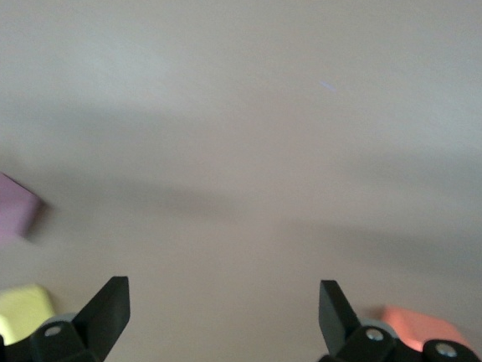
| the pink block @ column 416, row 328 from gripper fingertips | 261 mm |
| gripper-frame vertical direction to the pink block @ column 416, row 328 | down |
